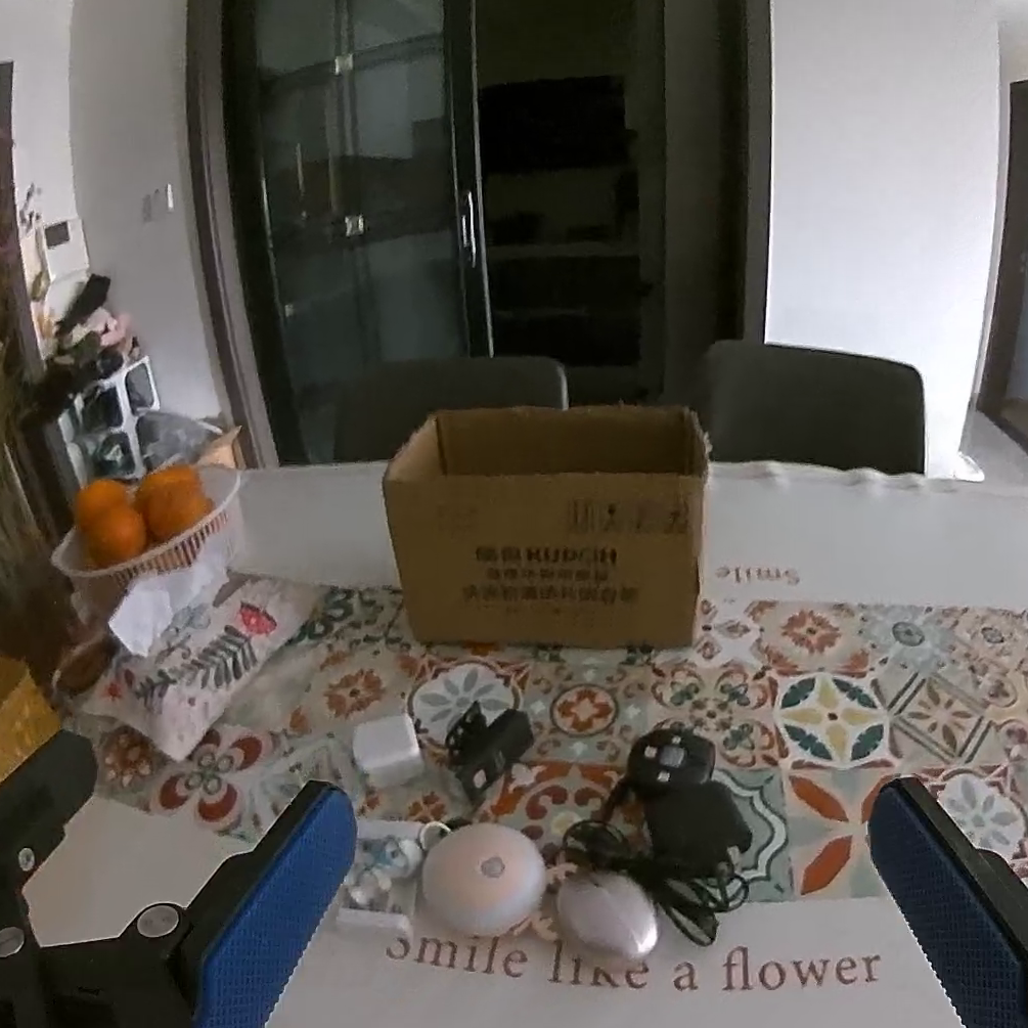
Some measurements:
Q1. Trimming one side off the image so that the floral tissue pack is cut out, which side goes, the right or left?
a. left
b. right
A1. a.

Q2. If a slot were cut just big enough for the black adapter to pass through lying flat, could the open cardboard box at (545,547) also pass through it?
a. yes
b. no
A2. b.

Q3. If you wanted to hide one of these under the other, which would go underneath, the round white puck or the open cardboard box at (545,547)?
a. the open cardboard box
b. the round white puck
A3. b.

Q4. Cutting the print down the middle and keeping only the right piece, would you still have most of the floral tissue pack?
a. no
b. yes
A4. a.

